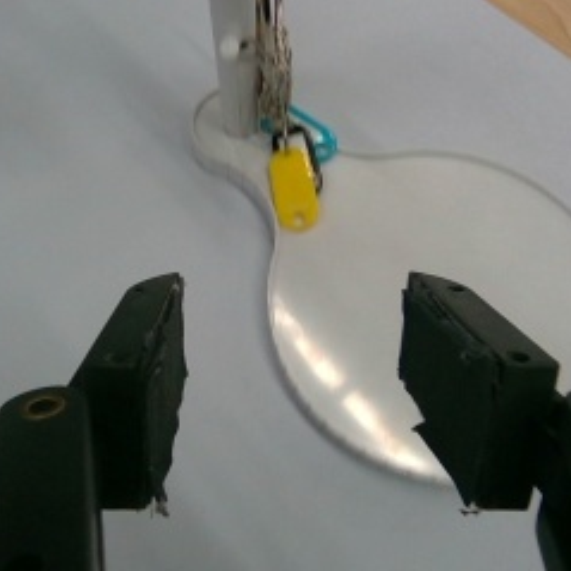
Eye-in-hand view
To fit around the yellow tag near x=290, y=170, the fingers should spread two centimetres.
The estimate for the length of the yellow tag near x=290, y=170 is five centimetres.
